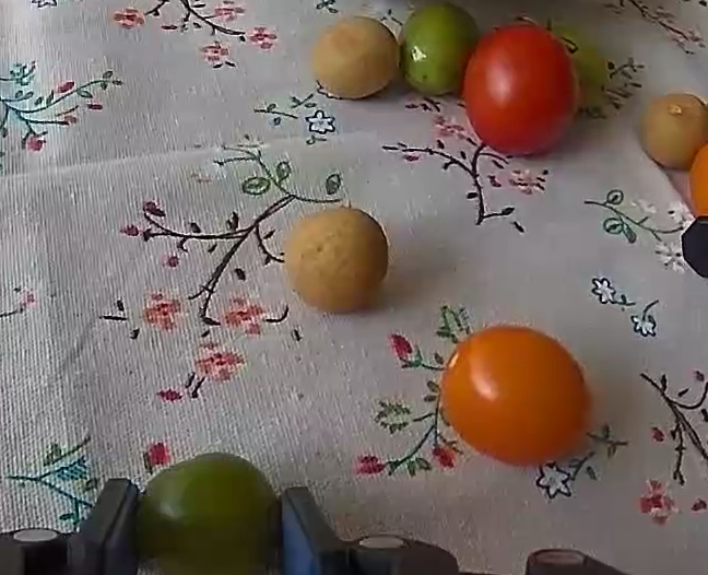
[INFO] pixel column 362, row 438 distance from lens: 7.3 in
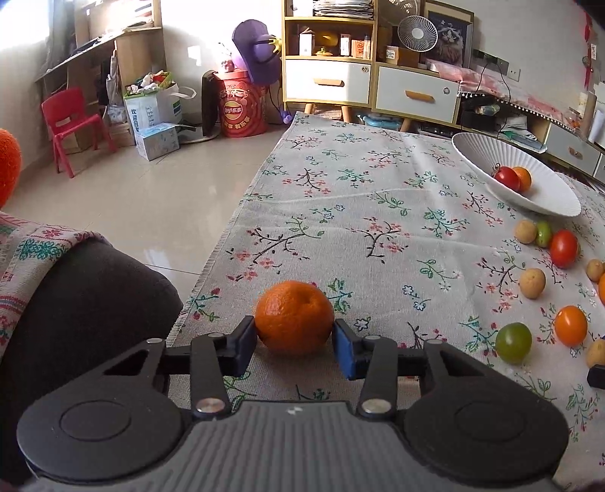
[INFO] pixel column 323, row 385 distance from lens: 5.6 in
